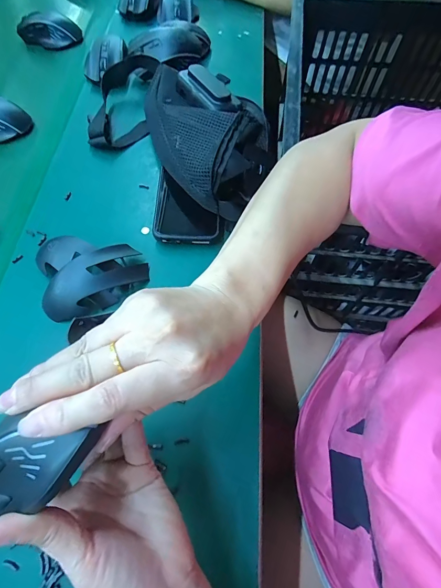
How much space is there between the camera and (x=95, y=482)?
0.203 meters

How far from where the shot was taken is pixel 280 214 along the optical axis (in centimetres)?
23.7

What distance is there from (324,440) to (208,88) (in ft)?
1.491

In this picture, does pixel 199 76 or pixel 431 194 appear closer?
pixel 431 194

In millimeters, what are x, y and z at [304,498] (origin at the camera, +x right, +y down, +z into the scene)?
(98, 240, 362)

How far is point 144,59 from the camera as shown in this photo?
47.8 centimetres

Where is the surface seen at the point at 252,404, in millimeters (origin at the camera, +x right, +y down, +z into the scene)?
(35, 125, 347)

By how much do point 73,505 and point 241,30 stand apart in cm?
76.8

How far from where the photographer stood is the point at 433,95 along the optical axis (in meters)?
0.631

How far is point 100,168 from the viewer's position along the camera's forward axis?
17.51 inches

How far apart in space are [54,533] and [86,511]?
45 mm

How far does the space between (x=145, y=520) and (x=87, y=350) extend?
0.120 m

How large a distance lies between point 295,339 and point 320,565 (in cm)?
25.8

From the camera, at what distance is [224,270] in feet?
0.696

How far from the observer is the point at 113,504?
0.647ft

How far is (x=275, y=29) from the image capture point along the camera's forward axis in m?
0.757

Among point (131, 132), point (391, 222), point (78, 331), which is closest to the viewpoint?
point (391, 222)

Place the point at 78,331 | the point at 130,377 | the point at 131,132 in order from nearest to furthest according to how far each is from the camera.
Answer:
1. the point at 130,377
2. the point at 78,331
3. the point at 131,132

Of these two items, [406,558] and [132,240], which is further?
[132,240]

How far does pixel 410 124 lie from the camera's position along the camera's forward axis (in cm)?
22.7

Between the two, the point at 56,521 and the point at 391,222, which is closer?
the point at 56,521

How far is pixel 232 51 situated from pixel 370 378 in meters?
0.620

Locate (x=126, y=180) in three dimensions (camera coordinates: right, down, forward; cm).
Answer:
(-13.2, -15.9, 43.5)
